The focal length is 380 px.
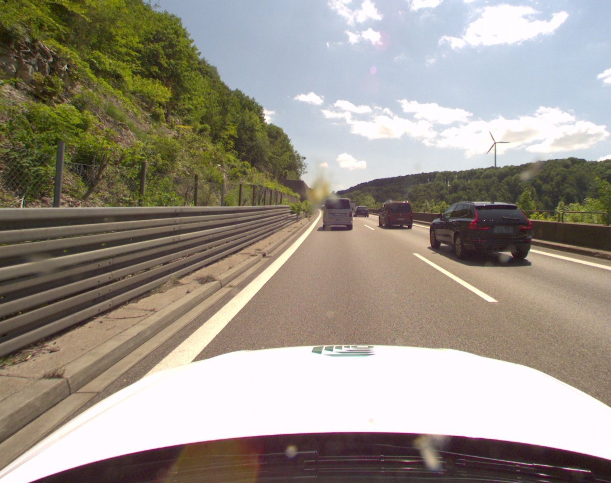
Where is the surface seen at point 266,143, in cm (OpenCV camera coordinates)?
(-652, -1686, 6552)

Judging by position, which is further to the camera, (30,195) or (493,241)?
(493,241)

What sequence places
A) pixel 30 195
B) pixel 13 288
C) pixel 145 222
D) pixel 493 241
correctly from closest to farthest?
pixel 13 288, pixel 145 222, pixel 30 195, pixel 493 241

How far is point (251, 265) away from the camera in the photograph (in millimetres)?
9967

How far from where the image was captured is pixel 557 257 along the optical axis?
10.2 metres

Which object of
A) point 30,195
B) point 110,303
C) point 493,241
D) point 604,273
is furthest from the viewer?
point 493,241

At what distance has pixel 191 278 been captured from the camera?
7595mm

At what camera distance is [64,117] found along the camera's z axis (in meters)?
9.21

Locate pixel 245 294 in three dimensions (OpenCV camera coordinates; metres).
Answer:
(-1.00, 0.87, 6.85)

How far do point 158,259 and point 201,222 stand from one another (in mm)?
1870

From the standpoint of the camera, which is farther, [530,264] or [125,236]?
[530,264]

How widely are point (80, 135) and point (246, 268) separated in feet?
16.8

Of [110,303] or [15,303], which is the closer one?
[15,303]

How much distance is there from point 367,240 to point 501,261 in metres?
7.00

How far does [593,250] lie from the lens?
10.3 m

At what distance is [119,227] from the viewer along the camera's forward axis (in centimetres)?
529

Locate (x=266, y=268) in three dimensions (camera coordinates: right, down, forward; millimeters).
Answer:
(-882, 608, 9315)

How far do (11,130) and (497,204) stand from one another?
10564 mm

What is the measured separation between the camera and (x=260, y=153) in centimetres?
6604

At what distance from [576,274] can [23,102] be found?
13.4 metres

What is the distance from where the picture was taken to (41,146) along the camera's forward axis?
7.83m

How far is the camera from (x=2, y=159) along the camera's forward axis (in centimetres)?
724

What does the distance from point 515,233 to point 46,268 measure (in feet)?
27.5
